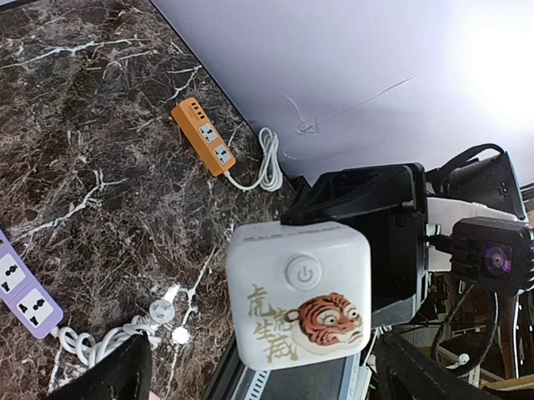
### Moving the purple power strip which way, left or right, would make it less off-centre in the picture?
right

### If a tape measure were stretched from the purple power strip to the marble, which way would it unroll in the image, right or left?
right

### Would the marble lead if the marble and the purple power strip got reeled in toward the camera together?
no

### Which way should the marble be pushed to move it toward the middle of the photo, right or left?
right

